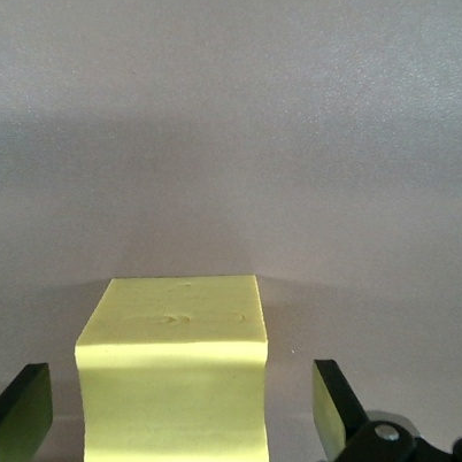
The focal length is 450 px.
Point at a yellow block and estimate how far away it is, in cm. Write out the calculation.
Location: (171, 349)
Opposite edges: (81, 382), (264, 378)
Apparent size = √((264 − 81)² + (382 − 378)²) = 183 px
Real size ≈ 5.6 cm
Distance = focal length × real size / apparent size = 450 × 5.6 / 183 = 13.8 cm
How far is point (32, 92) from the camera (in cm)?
17.9
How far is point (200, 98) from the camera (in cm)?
17.9
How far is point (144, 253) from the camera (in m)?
0.192
